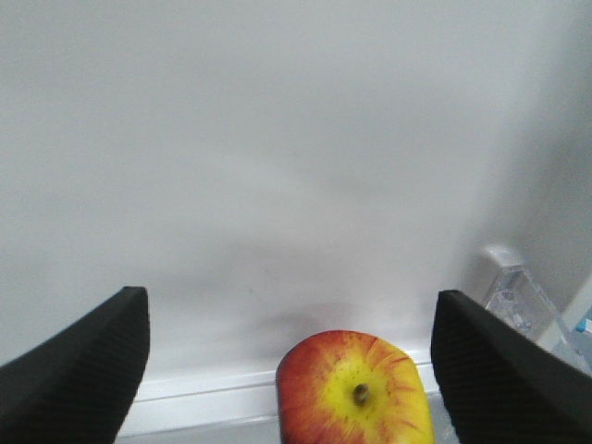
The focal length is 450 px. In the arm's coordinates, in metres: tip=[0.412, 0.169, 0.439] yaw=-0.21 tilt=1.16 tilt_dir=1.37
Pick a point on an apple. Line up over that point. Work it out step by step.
Apple: pixel (350, 388)
Going straight down, the gripper lands at: (296, 437)
Gap right in the picture ≈ 0.023 m
Gap up in the picture ≈ 0.019 m
Picture right, in the arm's axes = (cos(yaw), sin(yaw)) = (cos(-0.21), sin(-0.21)) = (0.978, -0.208)
Picture up, in the arm's axes = (-sin(yaw), cos(yaw)) = (0.208, 0.978)
Move = gap right × picture right + gap up × picture up = 0.023 × (0.978, -0.208) + 0.019 × (0.208, 0.978) = (0.026, 0.014) m
Target = tip + move = (0.412, 0.169) + (0.026, 0.014) = (0.438, 0.183) m
Distance to move = √(0.026² + 0.014²) = 0.030 m
Lined up before the move (within 0.02 m)? 0.030 ≥ 0.02, so no
